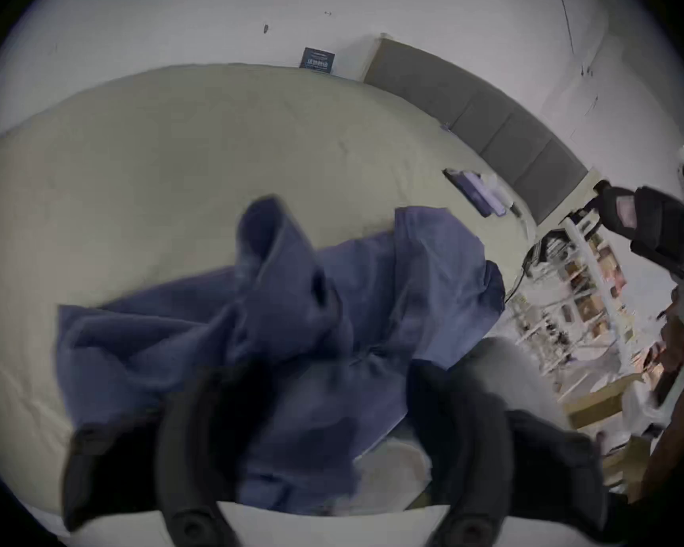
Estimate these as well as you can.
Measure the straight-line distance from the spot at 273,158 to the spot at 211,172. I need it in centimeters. 7.7 cm
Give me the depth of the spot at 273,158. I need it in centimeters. 23.1 cm
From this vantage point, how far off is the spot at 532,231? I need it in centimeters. 51.7 cm
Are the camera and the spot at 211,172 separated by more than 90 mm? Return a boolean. true
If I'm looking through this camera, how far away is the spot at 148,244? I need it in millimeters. 123 mm
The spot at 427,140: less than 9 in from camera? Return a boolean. false
